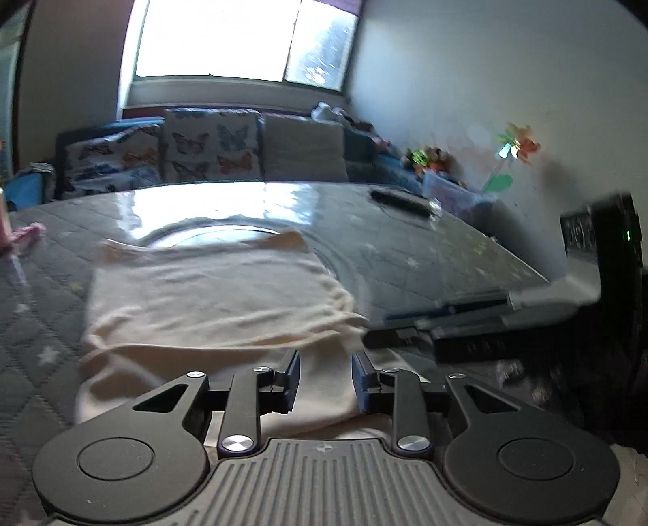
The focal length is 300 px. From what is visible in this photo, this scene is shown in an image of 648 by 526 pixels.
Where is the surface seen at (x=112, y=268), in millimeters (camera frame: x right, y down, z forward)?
(-252, 2, 295)

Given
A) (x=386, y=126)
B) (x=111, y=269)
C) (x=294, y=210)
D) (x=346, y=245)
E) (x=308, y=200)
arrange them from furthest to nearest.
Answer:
(x=386, y=126)
(x=308, y=200)
(x=294, y=210)
(x=346, y=245)
(x=111, y=269)

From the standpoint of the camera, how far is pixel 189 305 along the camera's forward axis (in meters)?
0.282

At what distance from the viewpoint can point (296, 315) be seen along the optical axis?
303mm

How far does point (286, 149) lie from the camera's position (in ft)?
6.147

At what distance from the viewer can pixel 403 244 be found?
51.8 centimetres

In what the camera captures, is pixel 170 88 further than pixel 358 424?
Yes

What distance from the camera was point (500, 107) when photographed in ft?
4.775

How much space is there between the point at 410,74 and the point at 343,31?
3.535 feet

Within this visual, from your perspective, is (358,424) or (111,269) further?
(111,269)

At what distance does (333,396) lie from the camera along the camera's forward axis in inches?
8.40

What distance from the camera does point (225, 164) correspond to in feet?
5.516

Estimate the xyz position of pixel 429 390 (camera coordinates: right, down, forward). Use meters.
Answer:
(0.034, 0.040, 0.086)

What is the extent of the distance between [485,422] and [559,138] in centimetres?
180.6

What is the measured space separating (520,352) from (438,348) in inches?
1.97

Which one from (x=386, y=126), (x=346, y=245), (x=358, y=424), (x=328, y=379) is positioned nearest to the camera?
(x=358, y=424)

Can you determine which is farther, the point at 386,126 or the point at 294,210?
the point at 386,126

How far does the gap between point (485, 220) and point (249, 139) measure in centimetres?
153.6

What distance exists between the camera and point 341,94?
9.099 feet

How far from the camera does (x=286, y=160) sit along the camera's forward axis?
188.4 cm

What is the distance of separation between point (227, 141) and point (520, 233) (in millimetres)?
1813

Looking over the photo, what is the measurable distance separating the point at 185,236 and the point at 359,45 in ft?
10.067

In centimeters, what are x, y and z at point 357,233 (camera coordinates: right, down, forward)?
(5.7, -5.1, 51.8)
